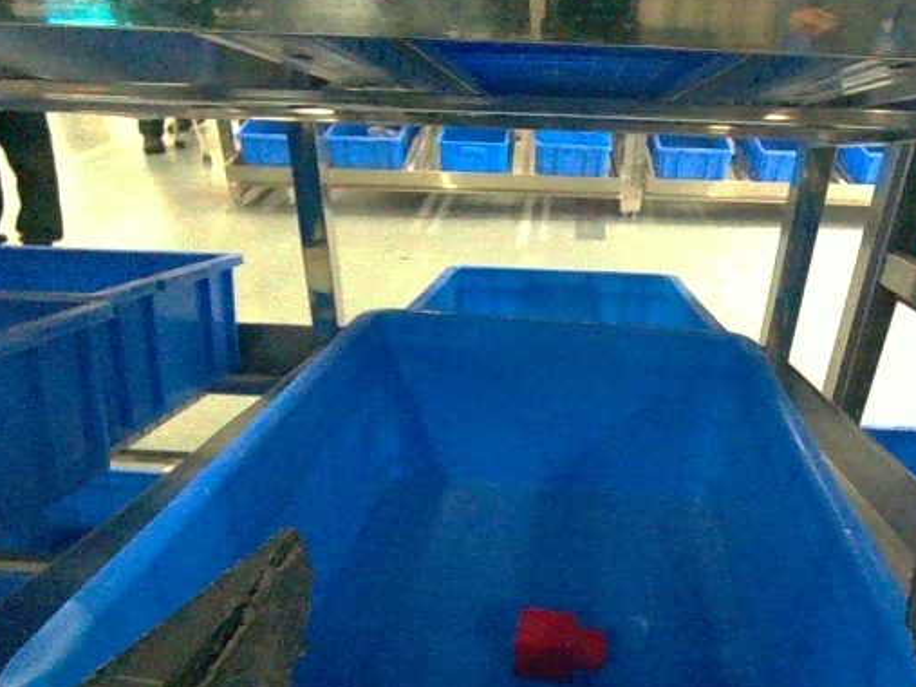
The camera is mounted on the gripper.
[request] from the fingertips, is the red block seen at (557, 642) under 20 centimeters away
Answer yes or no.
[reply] no
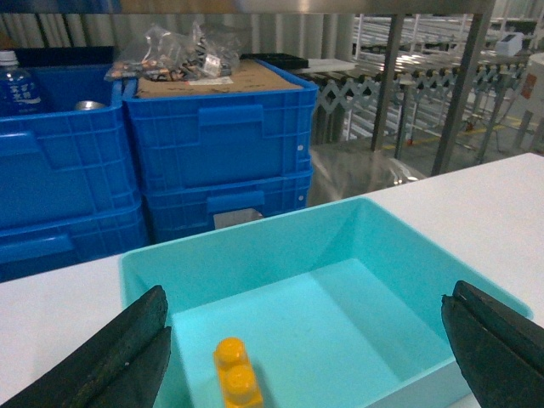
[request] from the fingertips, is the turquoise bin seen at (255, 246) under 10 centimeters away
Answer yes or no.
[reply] no
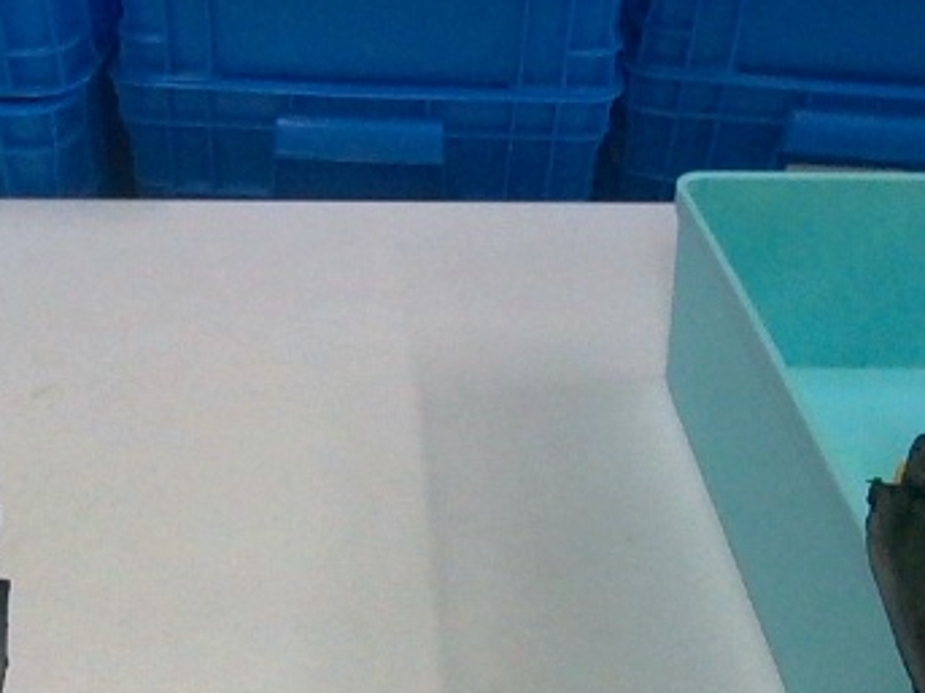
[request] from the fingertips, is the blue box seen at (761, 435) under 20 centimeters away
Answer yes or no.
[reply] no
